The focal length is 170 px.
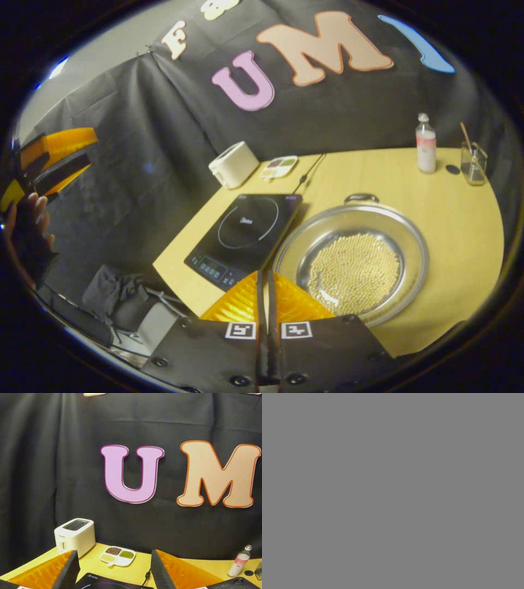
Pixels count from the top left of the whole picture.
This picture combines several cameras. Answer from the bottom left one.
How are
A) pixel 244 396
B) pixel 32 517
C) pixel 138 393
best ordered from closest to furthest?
pixel 244 396 < pixel 138 393 < pixel 32 517

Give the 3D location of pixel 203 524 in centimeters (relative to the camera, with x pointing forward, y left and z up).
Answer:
(68.9, -32.7, -17.4)

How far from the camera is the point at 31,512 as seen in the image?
78.8cm

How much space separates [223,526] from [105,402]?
0.909 meters

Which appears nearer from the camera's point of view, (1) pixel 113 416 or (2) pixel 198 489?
(2) pixel 198 489

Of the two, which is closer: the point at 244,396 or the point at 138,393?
the point at 244,396

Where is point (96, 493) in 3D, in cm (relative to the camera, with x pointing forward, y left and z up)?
(82.6, 17.3, -1.3)

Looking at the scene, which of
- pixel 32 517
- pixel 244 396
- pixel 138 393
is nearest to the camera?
pixel 244 396

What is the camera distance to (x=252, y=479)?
56.8 centimetres

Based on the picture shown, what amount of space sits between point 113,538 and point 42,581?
79.9 centimetres

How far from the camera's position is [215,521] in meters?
0.668

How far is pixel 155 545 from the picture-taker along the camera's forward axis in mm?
792

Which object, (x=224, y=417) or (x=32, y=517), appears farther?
(x=32, y=517)

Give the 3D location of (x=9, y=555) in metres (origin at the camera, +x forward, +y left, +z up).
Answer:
(0.666, 0.644, -0.426)

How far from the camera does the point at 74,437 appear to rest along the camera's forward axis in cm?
83.3

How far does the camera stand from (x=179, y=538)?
2.431 feet

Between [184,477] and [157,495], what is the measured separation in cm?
14.6

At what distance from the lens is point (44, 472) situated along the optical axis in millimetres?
836

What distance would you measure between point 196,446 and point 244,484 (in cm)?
27.8

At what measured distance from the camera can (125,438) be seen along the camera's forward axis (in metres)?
0.727

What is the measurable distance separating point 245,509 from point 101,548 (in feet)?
2.411

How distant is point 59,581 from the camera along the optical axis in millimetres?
93

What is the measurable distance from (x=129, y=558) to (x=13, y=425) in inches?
38.10
